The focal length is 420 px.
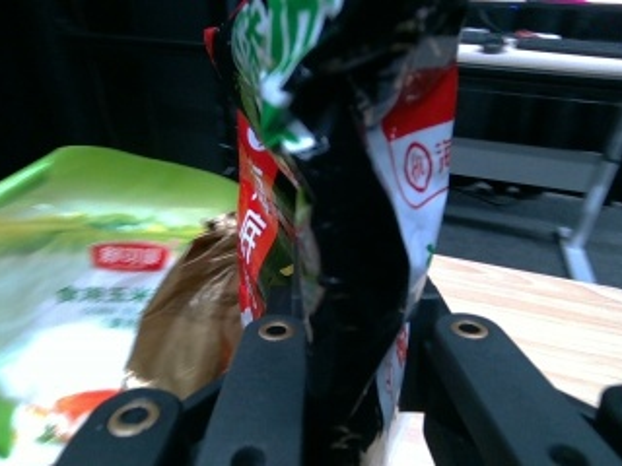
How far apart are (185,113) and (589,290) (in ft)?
4.841

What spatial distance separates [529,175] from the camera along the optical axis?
5.170ft

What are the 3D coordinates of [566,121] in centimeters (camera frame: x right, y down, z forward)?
(106.2, -46.4, 174.6)

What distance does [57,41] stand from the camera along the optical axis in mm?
1183

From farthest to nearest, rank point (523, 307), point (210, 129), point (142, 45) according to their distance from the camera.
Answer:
point (210, 129) > point (142, 45) > point (523, 307)

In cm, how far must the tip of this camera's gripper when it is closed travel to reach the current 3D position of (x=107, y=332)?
17.9

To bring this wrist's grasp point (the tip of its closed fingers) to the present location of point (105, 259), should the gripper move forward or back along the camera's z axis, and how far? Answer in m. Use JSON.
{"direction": "forward", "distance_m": 0.109}

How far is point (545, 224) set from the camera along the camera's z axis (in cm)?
178.2

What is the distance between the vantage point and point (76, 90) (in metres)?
1.274

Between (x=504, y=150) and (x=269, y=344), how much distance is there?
1.687 m

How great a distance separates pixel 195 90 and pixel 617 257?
5.619ft

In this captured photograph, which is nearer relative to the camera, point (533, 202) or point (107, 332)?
point (107, 332)

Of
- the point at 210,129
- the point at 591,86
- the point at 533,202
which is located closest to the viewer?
the point at 591,86

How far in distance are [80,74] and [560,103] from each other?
1779 mm

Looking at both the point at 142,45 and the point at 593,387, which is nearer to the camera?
the point at 593,387

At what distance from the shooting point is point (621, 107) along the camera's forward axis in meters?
1.331

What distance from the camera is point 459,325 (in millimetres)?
76

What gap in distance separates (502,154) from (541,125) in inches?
14.82

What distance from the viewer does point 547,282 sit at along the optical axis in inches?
17.55

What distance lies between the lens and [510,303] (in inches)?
16.31

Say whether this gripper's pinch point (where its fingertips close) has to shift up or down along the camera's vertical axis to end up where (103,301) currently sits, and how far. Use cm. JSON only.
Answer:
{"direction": "down", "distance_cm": 2.9}

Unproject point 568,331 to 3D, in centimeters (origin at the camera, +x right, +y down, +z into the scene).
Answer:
(23.7, 9.0, 38.6)

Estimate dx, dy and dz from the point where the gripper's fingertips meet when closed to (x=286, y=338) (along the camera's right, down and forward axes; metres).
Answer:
(-0.013, 0.010, -0.040)

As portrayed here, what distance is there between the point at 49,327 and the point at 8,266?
0.038 meters

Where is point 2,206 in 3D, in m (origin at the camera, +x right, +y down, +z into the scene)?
(-0.153, -0.013, 0.207)

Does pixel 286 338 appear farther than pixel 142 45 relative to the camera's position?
No

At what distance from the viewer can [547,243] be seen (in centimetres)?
165.7
